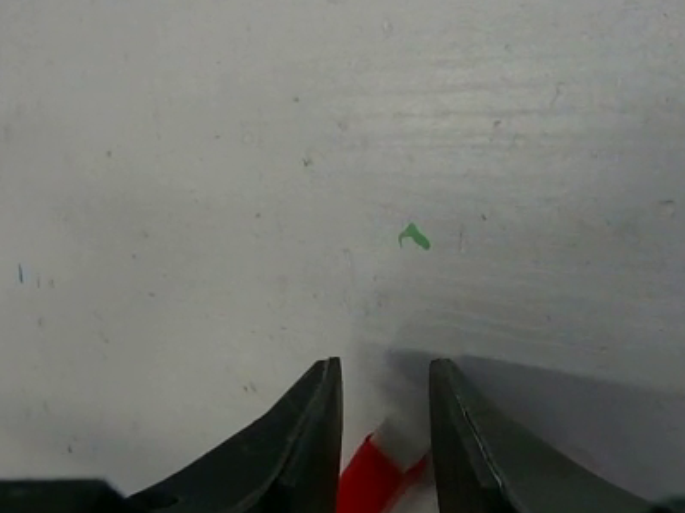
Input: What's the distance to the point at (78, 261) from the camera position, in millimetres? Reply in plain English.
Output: The range from the camera to the point at (78, 261) is 223 millimetres.
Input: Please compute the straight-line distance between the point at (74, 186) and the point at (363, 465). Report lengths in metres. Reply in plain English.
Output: The distance from the point at (74, 186) to the point at (363, 465) is 0.130 metres.
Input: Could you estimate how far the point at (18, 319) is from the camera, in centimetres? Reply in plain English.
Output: Looking through the camera, the point at (18, 319) is about 24.8 centimetres away.
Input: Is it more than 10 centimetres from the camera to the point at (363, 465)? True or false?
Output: True.
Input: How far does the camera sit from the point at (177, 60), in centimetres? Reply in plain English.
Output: Measured from the camera, the point at (177, 60) is 18.7 centimetres away.
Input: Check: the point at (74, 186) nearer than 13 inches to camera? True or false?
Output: True.
